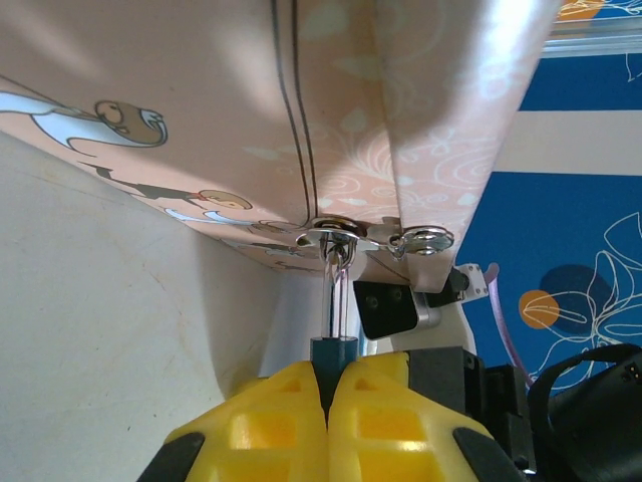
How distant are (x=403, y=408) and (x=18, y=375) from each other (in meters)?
0.076

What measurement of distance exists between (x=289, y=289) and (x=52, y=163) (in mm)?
164

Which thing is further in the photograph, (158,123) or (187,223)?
(187,223)

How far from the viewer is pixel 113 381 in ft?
0.340

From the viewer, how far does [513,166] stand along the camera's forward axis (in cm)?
66.8

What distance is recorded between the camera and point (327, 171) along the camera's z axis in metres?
0.073

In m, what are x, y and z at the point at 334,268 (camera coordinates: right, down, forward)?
(0.003, 0.007, 0.102)

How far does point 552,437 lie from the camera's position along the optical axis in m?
0.194

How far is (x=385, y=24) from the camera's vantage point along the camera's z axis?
0.131 feet

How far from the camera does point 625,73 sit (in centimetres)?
65.5

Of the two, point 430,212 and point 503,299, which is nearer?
point 430,212

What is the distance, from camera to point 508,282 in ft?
2.103

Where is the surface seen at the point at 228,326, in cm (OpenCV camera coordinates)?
(-3.9, 3.6, 16.4)

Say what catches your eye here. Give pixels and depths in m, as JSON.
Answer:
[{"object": "hasp", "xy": [336, 231], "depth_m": 0.099}, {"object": "padlock", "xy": [335, 301], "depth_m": 0.099}]

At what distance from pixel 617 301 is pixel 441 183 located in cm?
69.6

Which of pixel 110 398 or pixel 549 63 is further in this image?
pixel 549 63

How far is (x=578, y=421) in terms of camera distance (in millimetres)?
191
